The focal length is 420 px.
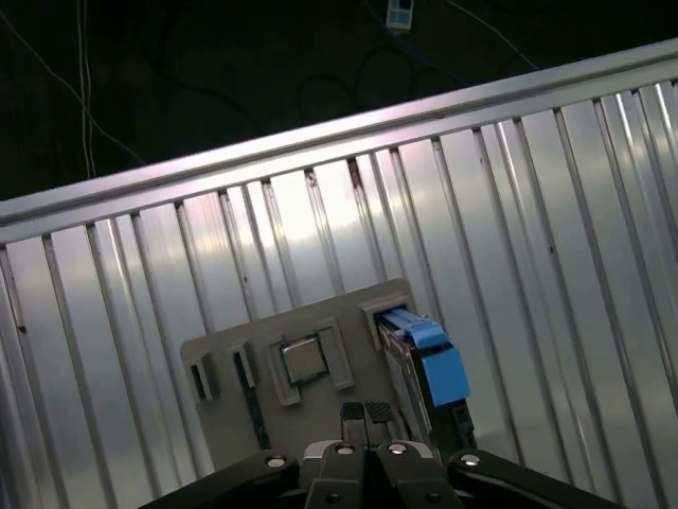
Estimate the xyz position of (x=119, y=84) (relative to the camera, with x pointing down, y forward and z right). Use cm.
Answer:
(-50.5, 120.2, -62.7)

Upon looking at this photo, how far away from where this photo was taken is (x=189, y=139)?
1203 millimetres

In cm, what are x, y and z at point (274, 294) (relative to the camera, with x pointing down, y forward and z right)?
(3.1, 37.6, -5.5)

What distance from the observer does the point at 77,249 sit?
1.215 feet

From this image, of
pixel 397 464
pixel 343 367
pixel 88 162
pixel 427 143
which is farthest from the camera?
pixel 88 162

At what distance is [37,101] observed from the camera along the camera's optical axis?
119.7cm

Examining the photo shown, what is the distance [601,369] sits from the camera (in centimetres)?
38.5

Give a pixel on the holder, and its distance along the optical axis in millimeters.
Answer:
(234, 425), 361 millimeters

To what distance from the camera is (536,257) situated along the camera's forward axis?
387 millimetres

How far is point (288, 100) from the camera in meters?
1.217

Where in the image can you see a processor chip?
(305, 362)

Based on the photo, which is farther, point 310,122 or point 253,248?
point 310,122

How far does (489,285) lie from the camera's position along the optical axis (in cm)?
38.4

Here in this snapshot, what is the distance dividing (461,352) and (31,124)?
136.7cm

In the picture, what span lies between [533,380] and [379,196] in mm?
219

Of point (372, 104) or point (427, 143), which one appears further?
point (372, 104)

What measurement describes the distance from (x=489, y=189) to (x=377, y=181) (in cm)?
10.6

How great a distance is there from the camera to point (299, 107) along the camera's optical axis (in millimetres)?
1218

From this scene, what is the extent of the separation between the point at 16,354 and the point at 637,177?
0.589 m

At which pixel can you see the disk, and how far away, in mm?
(426,360), 218 mm
